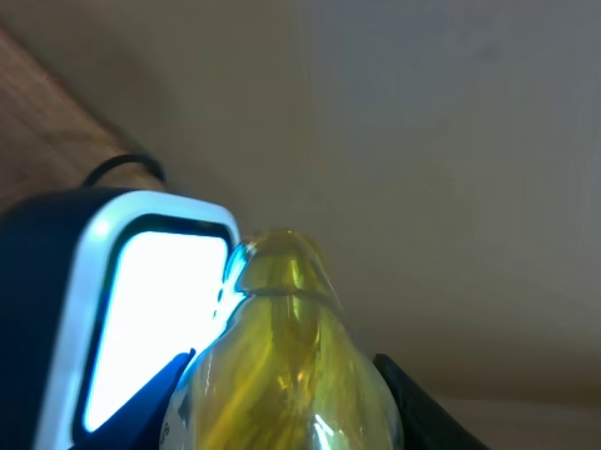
Comparing the surface at <502, 294> with the surface at <517, 50>, the object at greater depth is the surface at <502, 294>.
Between the surface at <364, 369> and the surface at <530, 413>, the distance is 754 mm.
Out of the surface at <567, 336> and the surface at <359, 216>, the one further from the camera is the surface at <567, 336>.
The surface at <530, 413> lies at roughly 677 mm from the camera.
The surface at <445, 244> sits 303 mm from the camera.
The surface at <502, 294> and the surface at <359, 216> are 164 mm apart.
